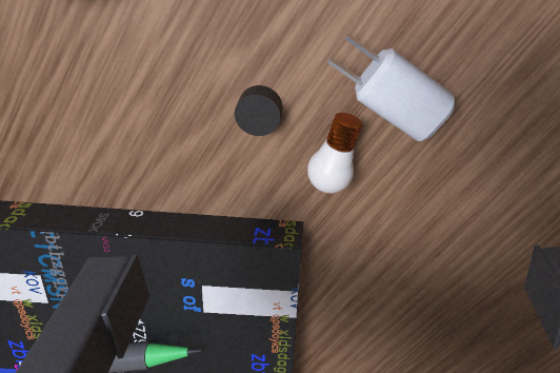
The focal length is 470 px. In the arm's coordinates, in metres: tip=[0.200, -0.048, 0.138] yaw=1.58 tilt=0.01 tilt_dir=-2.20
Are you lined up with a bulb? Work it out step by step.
Bulb: pixel (336, 155)
Going straight down, the gripper lands at: (335, 124)
Gap right in the picture ~ 0.000 m
Gap up in the picture ~ -0.013 m
Picture right, in the arm's axes = (cos(yaw), sin(yaw)) = (cos(1.58), sin(1.58)) = (-0.009, 1.000)
Picture up, in the arm's axes = (-sin(yaw), cos(yaw)) = (-1.000, -0.009)
Move = gap right * picture right + gap up * picture up = 0.000 * (-0.009, 1.000) + (-0.013) * (-1.000, -0.009) = (0.013, 0.000) m
New position = tip + move = (0.200, -0.048) + (0.013, 0.000) = (0.213, -0.048) m
Length of the move = sqrt(0.013**2 + 0.000**2) = 0.013 m
Lined up (within 0.02 m)? 0.013 < 0.02, so yes
